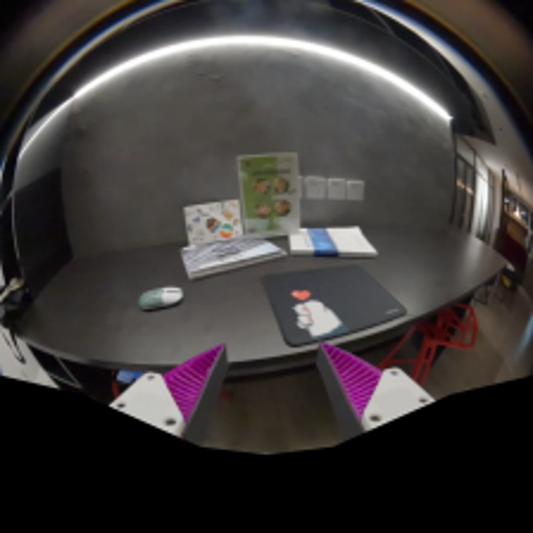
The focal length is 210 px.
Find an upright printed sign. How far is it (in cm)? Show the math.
Pixel: (270, 189)
Opposite edges: (241, 193), (301, 193)
Size in the image = 301 - 241 = 60 px
Actual size ≈ 21.7 cm
Distance from the camera = focal length · actual size / size in the image = 210 · 21.7 / 60 = 76.0 cm
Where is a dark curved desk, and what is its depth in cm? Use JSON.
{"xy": [143, 334], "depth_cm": 33.9}
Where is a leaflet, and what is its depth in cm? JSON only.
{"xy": [215, 227], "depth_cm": 76.2}
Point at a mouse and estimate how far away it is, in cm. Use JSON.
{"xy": [160, 298], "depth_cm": 41.4}
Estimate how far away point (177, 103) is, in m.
0.555
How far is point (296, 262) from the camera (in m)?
0.619
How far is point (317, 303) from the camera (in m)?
0.433
